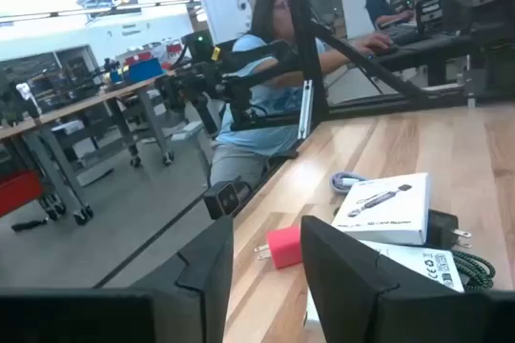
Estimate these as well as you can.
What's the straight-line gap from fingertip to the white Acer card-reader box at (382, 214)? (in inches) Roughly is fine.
9 inches.
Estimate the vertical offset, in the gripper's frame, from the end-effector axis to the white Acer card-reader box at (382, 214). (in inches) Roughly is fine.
4 inches down.
